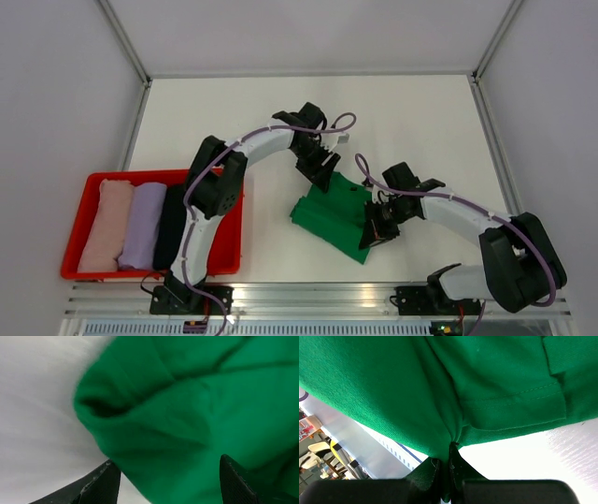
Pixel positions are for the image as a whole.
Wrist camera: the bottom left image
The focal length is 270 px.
Which way to the green cloth @ 221,386 from the tool tip, left or right?
=> right
Given the gripper's current pointing direction, how far ahead of the fingertips is the green cloth @ 221,386?
=> approx. 3.2 cm
